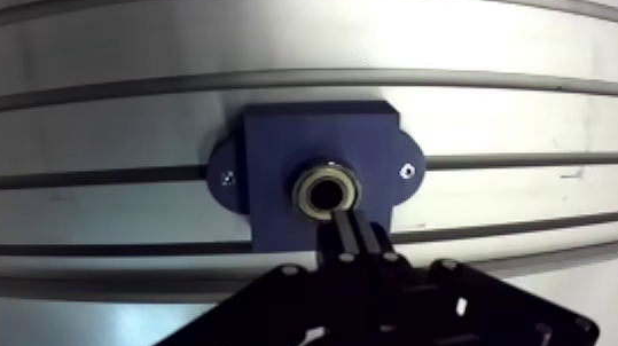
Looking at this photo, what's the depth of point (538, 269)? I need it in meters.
about 0.283 m

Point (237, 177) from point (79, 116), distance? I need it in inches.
about 3.7 in

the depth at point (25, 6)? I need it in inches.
about 7.4 in

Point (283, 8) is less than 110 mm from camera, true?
no

